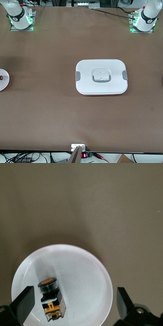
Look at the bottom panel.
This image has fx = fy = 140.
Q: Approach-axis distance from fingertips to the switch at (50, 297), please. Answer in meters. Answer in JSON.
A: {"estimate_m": 0.068}
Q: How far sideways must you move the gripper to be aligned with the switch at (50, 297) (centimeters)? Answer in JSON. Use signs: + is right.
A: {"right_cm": -4.8}
